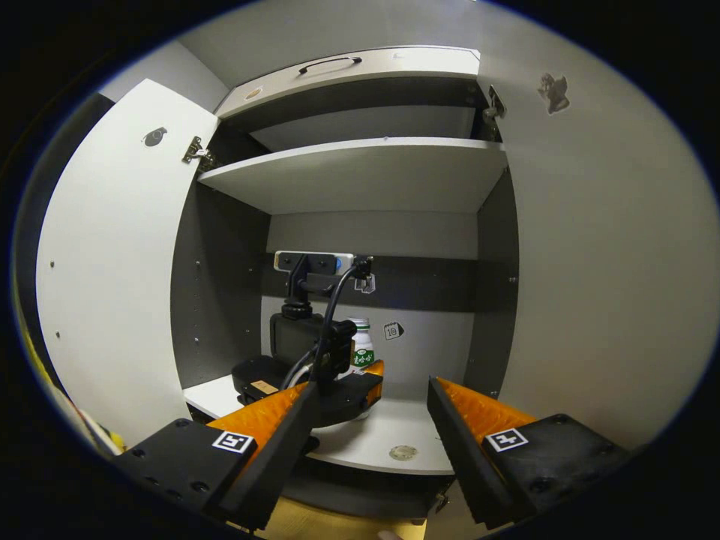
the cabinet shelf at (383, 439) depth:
27.1 cm.
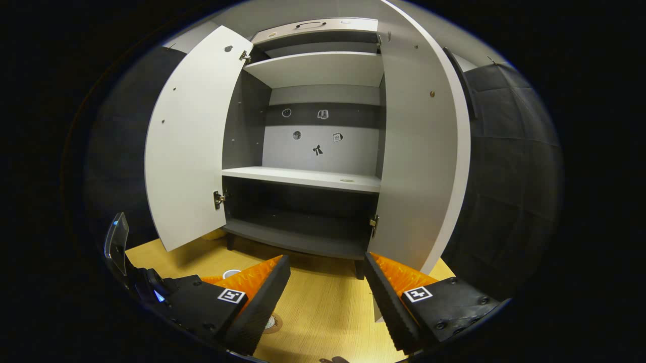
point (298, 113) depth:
61.0 cm.
